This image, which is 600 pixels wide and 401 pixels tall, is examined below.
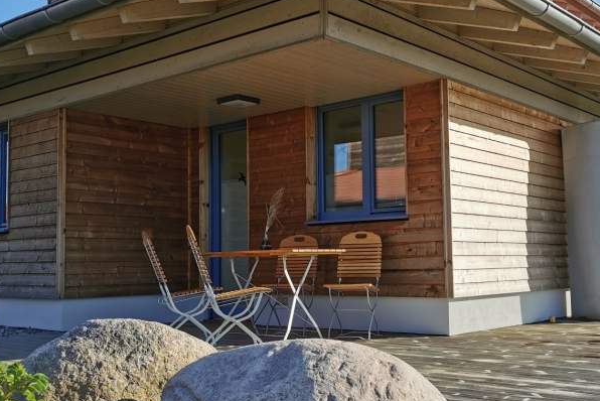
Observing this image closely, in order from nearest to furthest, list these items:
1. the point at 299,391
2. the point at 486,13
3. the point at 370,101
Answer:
the point at 299,391, the point at 486,13, the point at 370,101

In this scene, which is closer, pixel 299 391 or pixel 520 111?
pixel 299 391

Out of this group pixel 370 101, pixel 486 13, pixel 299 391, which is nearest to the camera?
pixel 299 391

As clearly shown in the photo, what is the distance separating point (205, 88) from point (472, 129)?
8.47 feet

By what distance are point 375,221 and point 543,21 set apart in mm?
2411

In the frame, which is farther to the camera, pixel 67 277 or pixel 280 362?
pixel 67 277

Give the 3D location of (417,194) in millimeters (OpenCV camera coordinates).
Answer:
(1098, -52, 7185)

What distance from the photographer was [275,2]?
19.7 feet

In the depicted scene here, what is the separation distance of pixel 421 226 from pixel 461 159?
740mm

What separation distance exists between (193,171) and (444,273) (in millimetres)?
3606

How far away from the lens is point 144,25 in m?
6.71

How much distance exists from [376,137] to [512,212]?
1671 mm

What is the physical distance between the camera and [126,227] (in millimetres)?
8646

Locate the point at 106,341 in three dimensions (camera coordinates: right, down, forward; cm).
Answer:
(-72, 52, 286)

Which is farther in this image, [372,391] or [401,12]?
[401,12]

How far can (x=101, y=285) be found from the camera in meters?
8.31

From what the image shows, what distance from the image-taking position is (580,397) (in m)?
3.85

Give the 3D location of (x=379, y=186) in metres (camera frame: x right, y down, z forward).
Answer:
(0.78, -0.13, 7.61)

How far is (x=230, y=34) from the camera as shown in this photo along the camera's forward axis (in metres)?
6.32

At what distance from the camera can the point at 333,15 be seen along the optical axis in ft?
18.9

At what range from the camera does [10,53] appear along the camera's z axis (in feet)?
24.0

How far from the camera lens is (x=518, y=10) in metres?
5.96

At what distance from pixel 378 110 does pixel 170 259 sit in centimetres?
306
